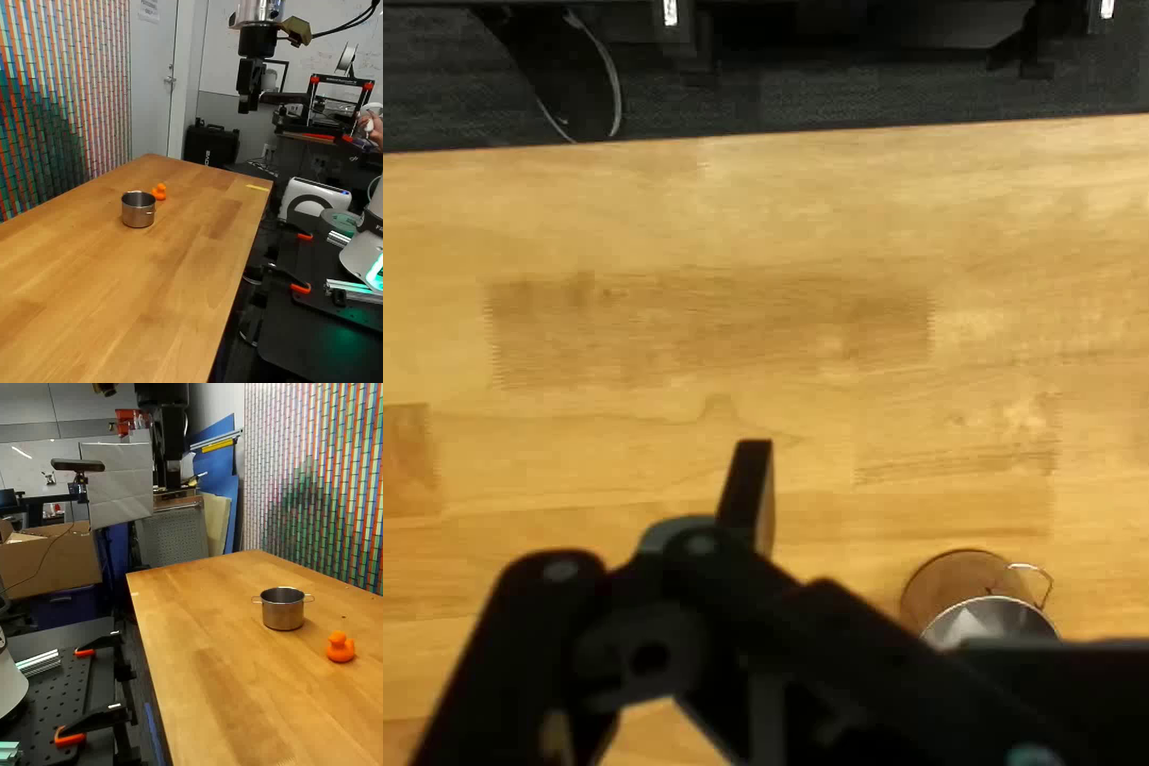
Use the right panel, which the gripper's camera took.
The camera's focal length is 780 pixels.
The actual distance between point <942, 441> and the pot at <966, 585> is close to 9.9 centimeters.
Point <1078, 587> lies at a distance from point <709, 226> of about 34.6 centimeters.
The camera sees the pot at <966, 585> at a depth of 50.9 centimeters.
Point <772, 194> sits 46.1 centimeters from the camera.
